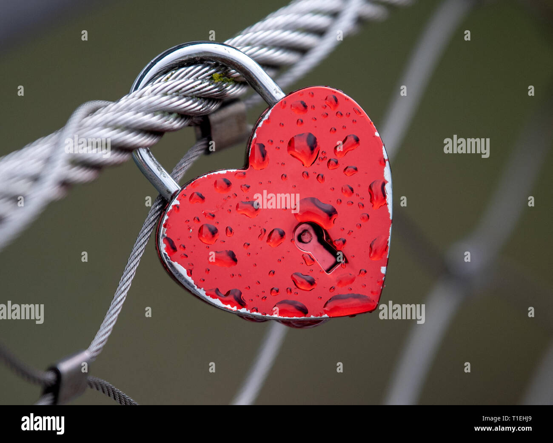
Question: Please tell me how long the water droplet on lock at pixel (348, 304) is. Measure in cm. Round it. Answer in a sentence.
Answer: The longest side of the water droplet on lock at pixel (348, 304) is approximately 1 centimetre.

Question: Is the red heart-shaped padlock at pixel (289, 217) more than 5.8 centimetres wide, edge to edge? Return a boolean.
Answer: false

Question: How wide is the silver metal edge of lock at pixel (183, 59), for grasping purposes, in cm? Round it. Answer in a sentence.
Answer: To grasp the silver metal edge of lock at pixel (183, 59), the gripper must open about 3 centimetres.

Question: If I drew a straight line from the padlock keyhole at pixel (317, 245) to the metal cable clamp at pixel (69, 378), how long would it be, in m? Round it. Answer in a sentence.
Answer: The padlock keyhole at pixel (317, 245) and the metal cable clamp at pixel (69, 378) sit about 0.05 metres from each other.

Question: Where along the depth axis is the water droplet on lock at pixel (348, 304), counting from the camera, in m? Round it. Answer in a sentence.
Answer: Measured from the camera, the water droplet on lock at pixel (348, 304) is 0.15 metres away.

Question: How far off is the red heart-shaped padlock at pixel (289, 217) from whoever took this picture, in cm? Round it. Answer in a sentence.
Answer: Along the camera's viewing axis, the red heart-shaped padlock at pixel (289, 217) is 15 centimetres out.

